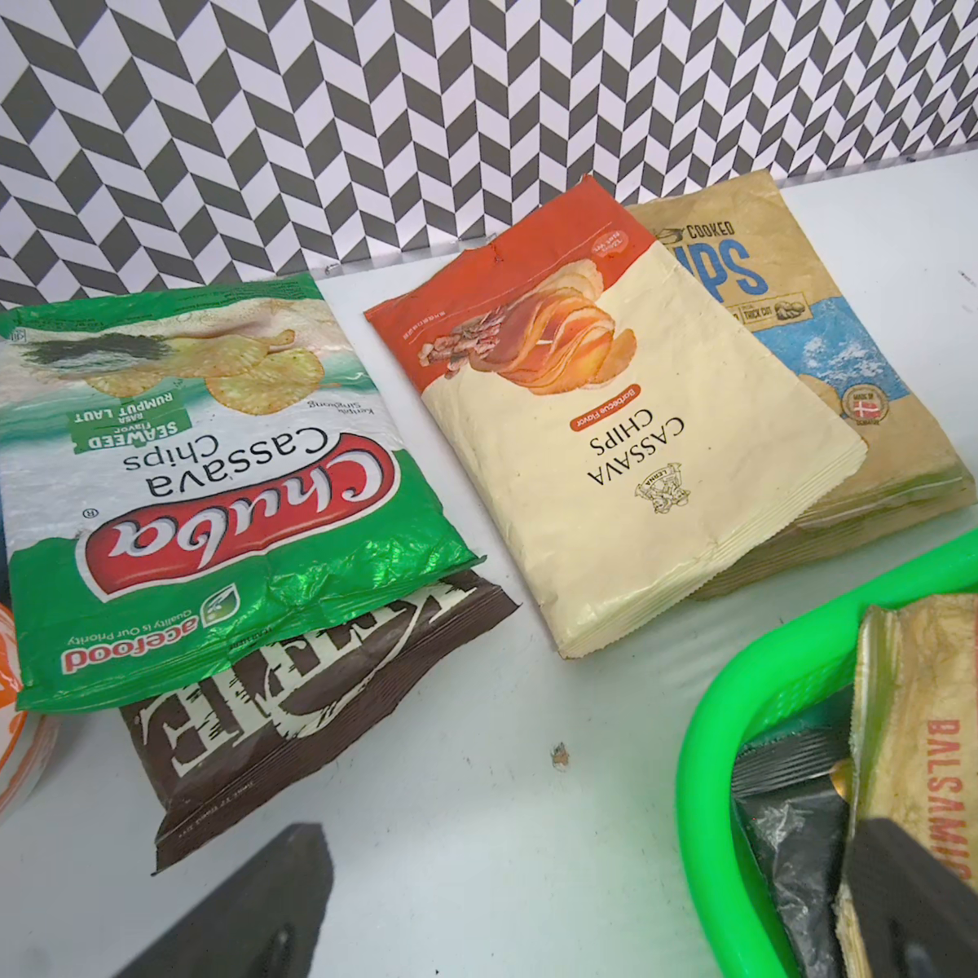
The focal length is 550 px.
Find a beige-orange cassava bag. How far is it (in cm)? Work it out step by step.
Position in the image: (643, 442)
Edge pixels: (477, 485), (739, 323)
Apparent size = sqrt((739 - 477)^2 + (485 - 323)^2) = 308 px
Real size: about 18.8 cm
Depth = focal length * real size / apparent size = 550 * 18.8 / 308 = 33.6 cm
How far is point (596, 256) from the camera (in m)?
0.40
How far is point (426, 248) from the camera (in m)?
0.47
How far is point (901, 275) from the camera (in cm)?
47.8
